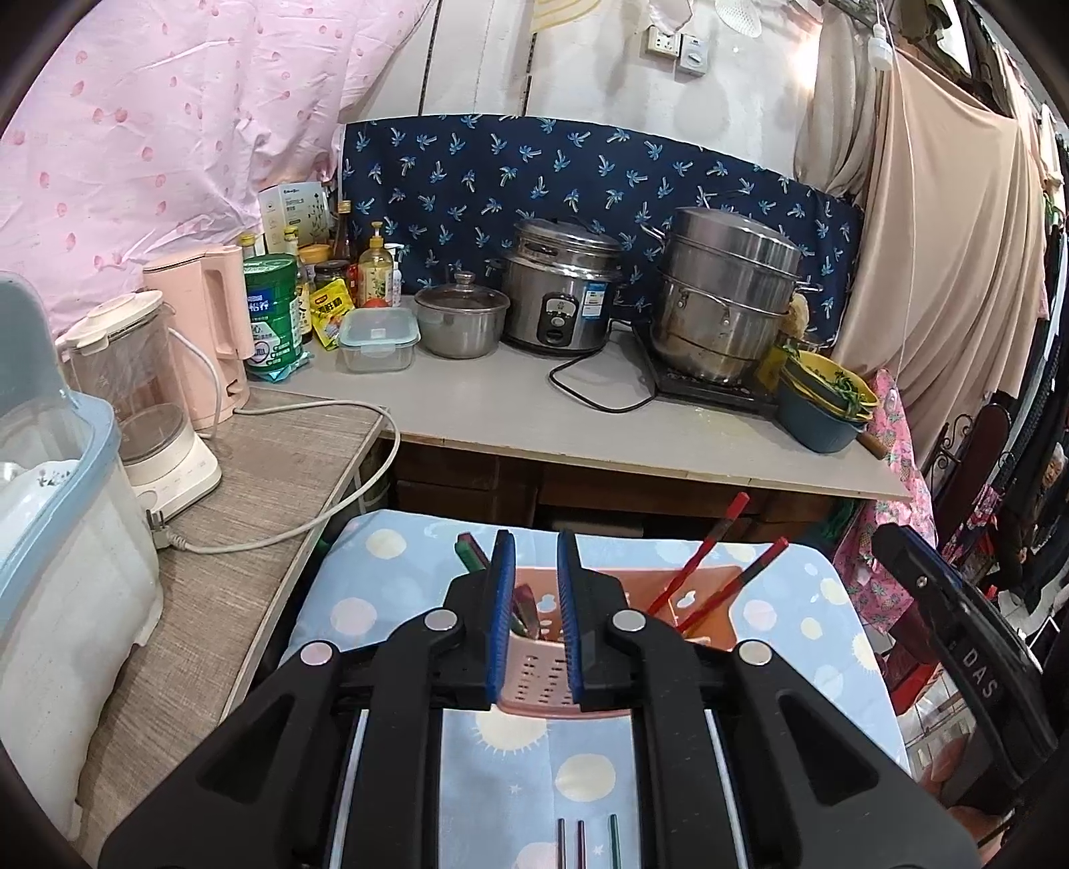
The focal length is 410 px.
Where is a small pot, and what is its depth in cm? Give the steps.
Position in the image: (462, 318)
Edges: (416, 315), (505, 315)
Apparent size = 505 - 416 = 89 px
True size ≈ 17.1 cm
Depth = focal length * true size / apparent size = 410 * 17.1 / 89 = 78.8 cm
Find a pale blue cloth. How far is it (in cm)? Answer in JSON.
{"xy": [391, 565], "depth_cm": 41.7}
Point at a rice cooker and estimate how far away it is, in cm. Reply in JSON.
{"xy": [562, 269], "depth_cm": 73.2}
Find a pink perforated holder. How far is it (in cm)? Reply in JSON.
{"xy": [536, 674], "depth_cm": 25.3}
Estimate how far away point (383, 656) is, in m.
0.07
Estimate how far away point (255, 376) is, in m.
0.62
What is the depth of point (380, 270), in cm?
82.8
